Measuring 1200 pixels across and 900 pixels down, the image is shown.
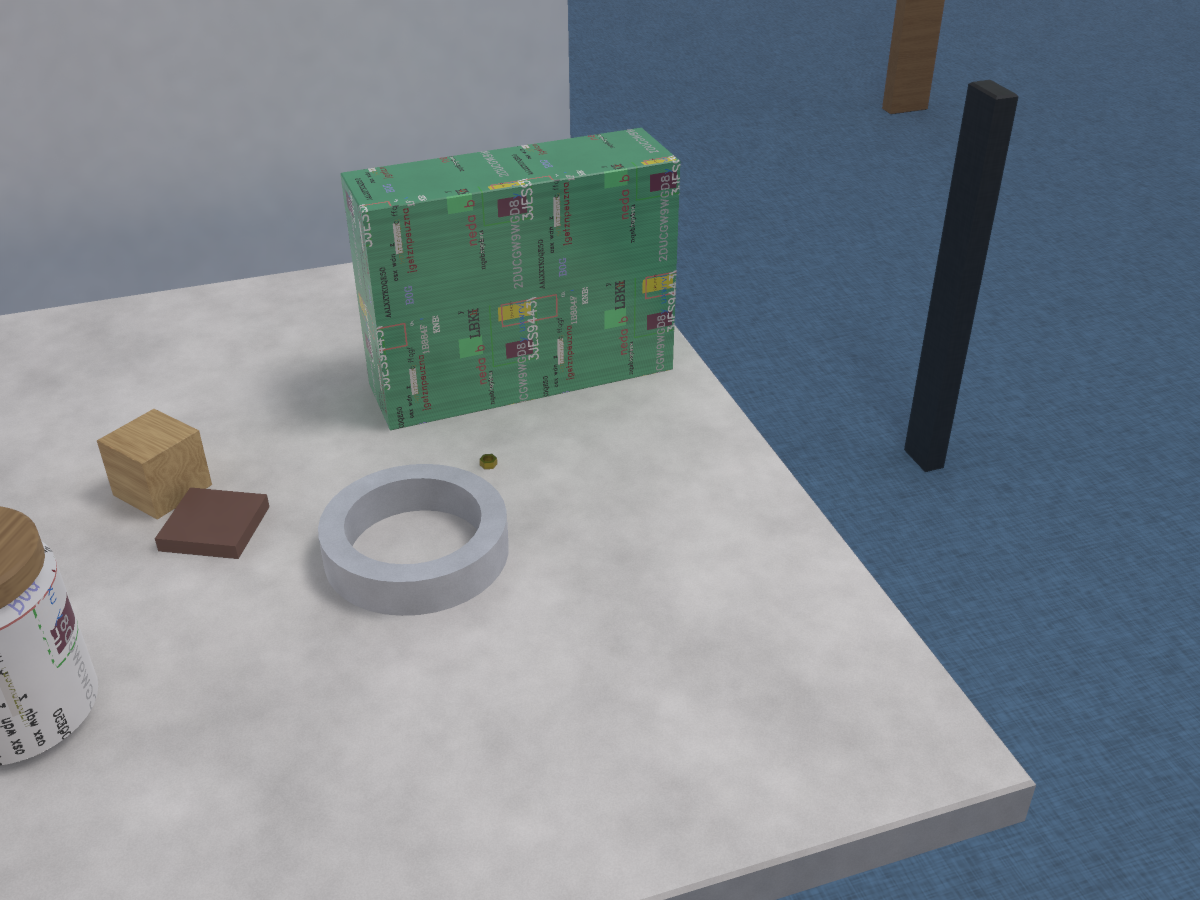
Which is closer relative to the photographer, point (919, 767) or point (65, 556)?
point (919, 767)

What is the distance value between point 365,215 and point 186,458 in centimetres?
17.8

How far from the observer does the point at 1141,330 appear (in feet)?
8.906

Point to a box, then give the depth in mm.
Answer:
(514, 272), 753 mm

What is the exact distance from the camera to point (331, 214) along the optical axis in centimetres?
106.5

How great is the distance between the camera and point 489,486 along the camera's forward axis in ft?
2.281

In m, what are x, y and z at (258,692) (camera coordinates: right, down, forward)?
(-0.170, 0.120, 0.599)

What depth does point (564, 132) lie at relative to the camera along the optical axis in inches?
43.07

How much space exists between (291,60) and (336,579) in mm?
521

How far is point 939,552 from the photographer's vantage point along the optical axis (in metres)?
2.095

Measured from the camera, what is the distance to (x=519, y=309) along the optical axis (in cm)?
76.9

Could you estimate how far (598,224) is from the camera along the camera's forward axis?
756 mm

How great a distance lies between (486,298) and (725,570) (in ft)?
0.757

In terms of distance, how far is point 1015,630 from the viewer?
1.939 meters

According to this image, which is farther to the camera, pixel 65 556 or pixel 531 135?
pixel 531 135

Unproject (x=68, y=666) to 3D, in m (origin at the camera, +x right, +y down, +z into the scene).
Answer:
(-0.246, 0.100, 0.559)

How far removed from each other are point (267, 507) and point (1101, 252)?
278.7 cm
